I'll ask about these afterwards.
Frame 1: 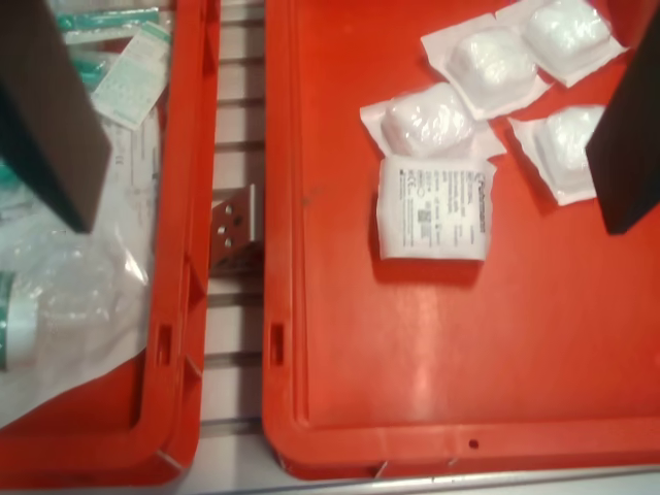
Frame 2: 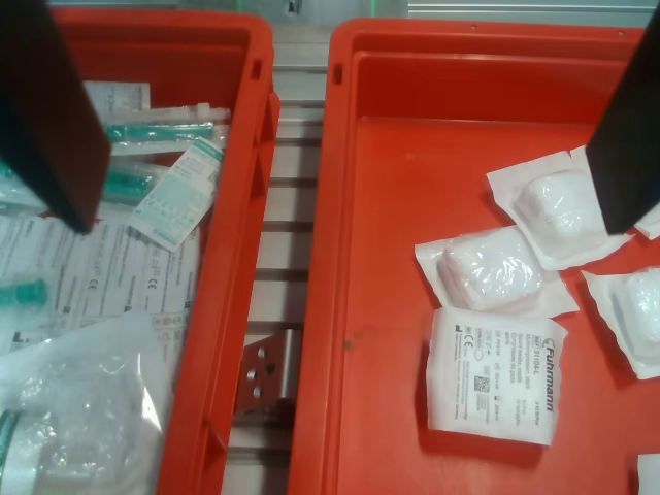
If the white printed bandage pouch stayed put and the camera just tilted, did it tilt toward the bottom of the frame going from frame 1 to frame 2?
No
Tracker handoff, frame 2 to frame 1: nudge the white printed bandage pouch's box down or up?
Up
